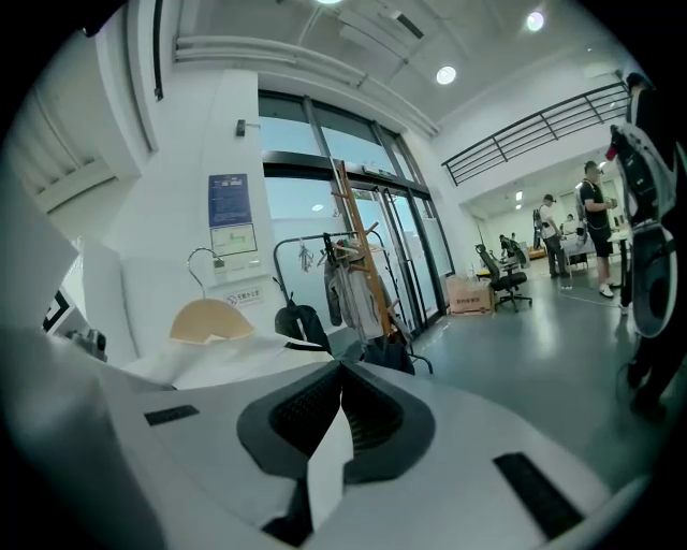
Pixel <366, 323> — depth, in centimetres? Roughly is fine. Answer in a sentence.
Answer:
Pixel <366, 323> sits 130 centimetres from the camera.
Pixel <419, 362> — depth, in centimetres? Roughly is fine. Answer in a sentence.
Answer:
Pixel <419, 362> sits 160 centimetres from the camera.
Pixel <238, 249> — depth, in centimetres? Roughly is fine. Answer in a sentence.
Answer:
Pixel <238, 249> sits 96 centimetres from the camera.
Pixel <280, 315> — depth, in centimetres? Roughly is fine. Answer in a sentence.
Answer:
Pixel <280, 315> sits 97 centimetres from the camera.
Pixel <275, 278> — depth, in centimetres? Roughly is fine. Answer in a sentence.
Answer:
Pixel <275, 278> sits 107 centimetres from the camera.
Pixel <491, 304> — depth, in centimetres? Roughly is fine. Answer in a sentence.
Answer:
Pixel <491, 304> sits 208 centimetres from the camera.
